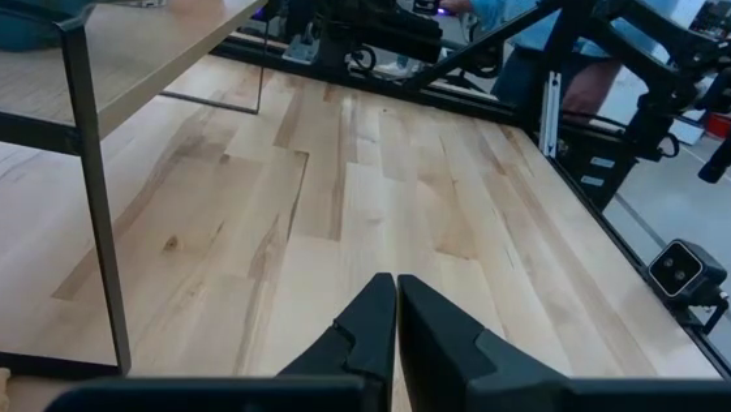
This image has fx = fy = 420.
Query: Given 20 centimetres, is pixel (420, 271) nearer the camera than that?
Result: No.
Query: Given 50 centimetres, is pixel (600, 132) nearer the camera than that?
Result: No.
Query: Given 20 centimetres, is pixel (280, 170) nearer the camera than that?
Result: No.
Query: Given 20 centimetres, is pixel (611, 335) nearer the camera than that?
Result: No.
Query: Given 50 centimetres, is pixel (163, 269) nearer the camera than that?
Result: Yes.
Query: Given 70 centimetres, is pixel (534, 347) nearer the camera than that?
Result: Yes.
